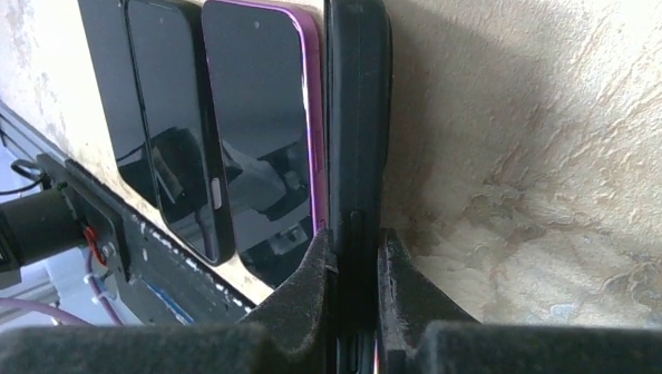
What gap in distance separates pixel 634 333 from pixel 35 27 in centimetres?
51.2

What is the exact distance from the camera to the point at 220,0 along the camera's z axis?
20.4 cm

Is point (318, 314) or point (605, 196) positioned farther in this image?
point (605, 196)

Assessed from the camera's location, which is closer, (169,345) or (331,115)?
(169,345)

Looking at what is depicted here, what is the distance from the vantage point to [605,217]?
12.5 centimetres

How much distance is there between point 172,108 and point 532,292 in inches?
8.11

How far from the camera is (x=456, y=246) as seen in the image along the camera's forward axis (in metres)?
0.167

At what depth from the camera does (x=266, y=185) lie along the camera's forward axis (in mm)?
228

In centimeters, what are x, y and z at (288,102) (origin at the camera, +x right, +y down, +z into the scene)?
(-1.7, -3.3, 19.4)

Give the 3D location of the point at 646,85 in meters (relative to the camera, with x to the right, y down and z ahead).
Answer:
(0.074, -0.024, 0.108)

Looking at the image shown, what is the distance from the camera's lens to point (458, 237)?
0.165m

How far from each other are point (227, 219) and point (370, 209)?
17.9cm

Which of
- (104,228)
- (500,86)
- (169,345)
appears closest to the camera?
(169,345)

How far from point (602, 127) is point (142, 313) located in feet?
1.475

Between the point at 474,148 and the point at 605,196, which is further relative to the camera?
the point at 474,148

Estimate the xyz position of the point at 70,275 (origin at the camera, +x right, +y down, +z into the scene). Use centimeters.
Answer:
(-35.8, 12.2, 69.1)

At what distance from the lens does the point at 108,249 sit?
17.97 inches

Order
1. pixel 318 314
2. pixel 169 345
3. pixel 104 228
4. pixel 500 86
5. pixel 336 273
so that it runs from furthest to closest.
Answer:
pixel 104 228 → pixel 500 86 → pixel 336 273 → pixel 318 314 → pixel 169 345

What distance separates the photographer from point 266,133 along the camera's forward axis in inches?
8.38

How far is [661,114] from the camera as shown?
0.107 metres

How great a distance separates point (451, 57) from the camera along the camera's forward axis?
14.4 centimetres

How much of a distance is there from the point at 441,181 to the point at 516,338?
133 mm
